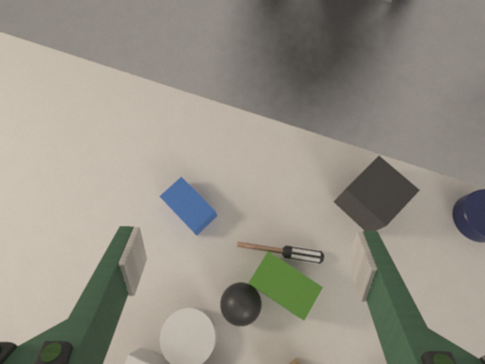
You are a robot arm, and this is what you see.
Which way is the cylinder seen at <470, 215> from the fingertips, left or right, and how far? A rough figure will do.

right 0.24 m

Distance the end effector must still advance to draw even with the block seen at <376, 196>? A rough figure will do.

0.19 m

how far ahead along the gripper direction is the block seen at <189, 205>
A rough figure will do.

0.20 m

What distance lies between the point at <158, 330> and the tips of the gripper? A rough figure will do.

0.28 m

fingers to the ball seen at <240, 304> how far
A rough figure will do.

0.22 m

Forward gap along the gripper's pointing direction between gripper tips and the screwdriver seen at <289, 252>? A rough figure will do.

0.17 m

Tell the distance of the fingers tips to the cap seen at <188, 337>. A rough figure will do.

0.25 m

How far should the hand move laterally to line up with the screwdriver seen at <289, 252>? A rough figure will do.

right 0.05 m

